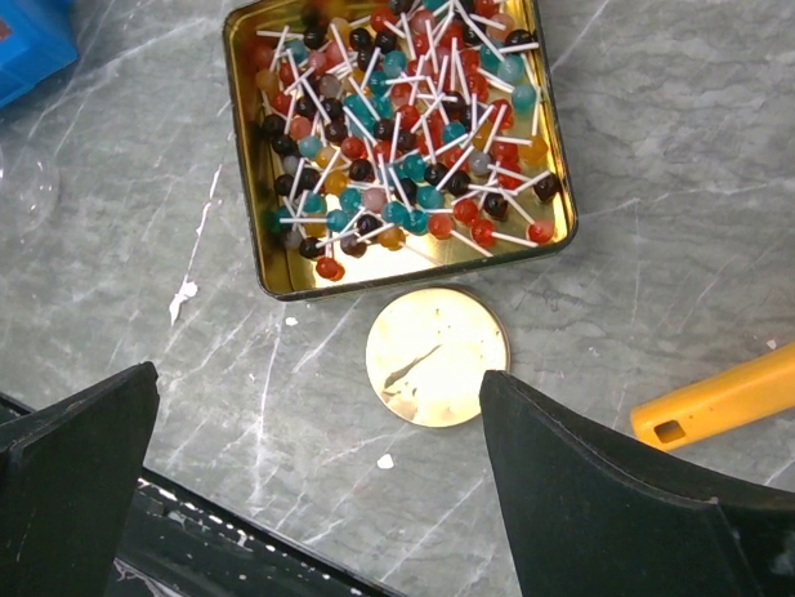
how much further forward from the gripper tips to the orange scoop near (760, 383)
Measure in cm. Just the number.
5.8
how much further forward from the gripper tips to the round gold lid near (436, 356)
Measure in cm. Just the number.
10.7
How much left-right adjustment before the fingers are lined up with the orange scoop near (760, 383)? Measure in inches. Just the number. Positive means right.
8.0
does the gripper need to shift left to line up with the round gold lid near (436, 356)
Nope
